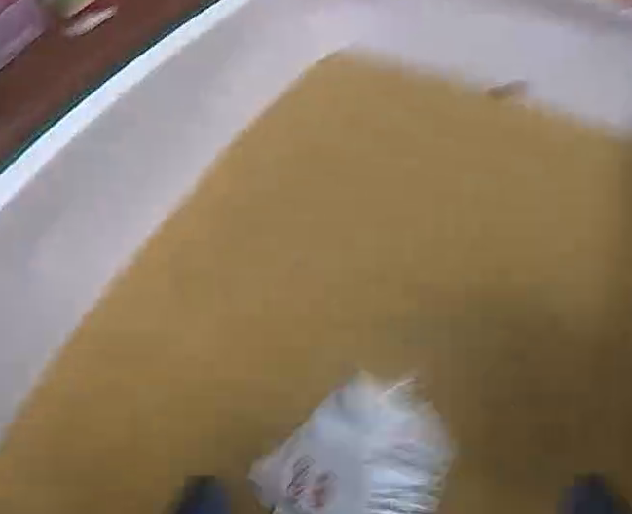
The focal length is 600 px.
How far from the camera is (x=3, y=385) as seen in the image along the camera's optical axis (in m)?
0.22

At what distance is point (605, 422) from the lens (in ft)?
0.83

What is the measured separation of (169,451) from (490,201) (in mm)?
237

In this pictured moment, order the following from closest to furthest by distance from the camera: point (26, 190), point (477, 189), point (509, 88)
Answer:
point (26, 190) < point (477, 189) < point (509, 88)

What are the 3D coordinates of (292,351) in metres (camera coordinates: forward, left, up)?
(0.278, 0.011, -0.044)

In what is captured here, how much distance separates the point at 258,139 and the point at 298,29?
0.08 m

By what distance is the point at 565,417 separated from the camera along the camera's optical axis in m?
0.26

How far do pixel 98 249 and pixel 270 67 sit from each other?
0.555 feet

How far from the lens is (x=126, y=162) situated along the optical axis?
26.9 cm

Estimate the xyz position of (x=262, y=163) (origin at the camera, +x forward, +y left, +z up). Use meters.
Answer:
(0.370, 0.034, 0.058)

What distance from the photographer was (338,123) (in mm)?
403

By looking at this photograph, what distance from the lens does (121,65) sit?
2.057 ft

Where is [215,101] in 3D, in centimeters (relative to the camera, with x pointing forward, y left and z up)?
(32.9, 5.8, 8.8)

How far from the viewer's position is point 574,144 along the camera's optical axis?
40.6 centimetres

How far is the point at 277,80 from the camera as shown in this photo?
1.268ft

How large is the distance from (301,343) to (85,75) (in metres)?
0.48

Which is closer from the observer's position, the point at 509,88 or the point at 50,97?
the point at 509,88

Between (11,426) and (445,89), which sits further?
(445,89)

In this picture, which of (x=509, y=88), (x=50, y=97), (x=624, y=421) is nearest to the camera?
(x=624, y=421)

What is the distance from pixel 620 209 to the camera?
0.36 m

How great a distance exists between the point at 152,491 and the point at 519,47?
1.193ft

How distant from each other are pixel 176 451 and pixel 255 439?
0.112 ft

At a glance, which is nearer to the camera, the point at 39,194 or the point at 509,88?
the point at 39,194
